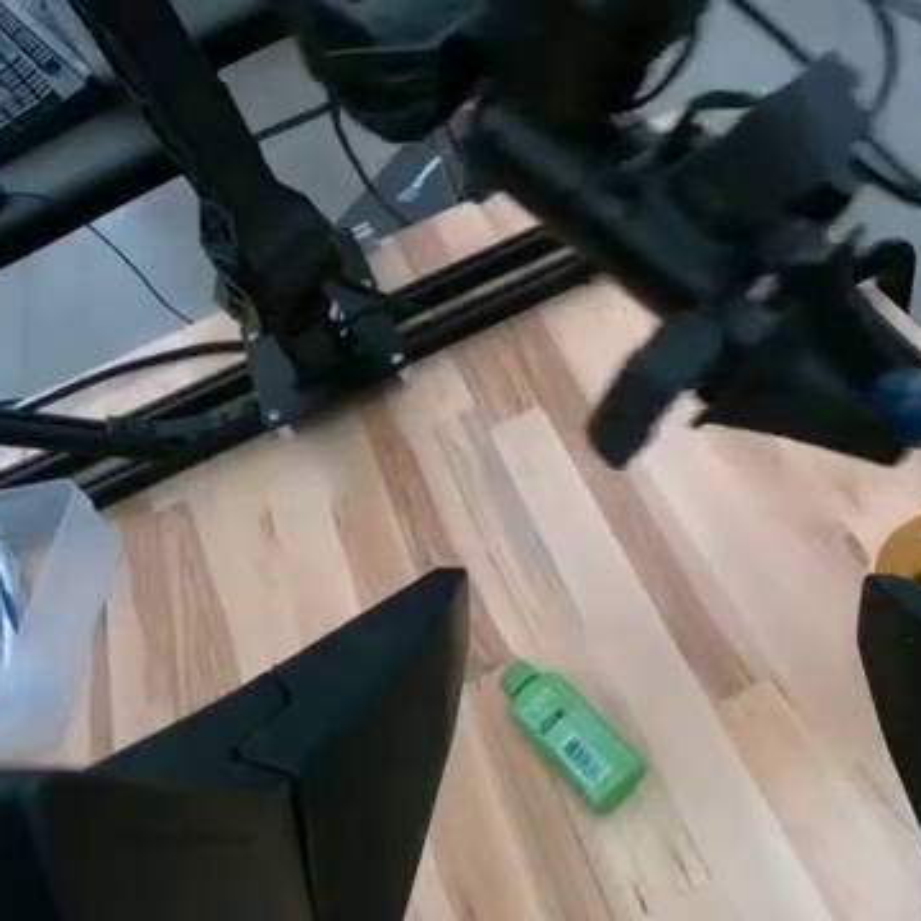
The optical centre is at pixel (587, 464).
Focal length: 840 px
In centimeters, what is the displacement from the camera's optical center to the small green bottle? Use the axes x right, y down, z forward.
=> (-0.6, 15.3, 45.5)
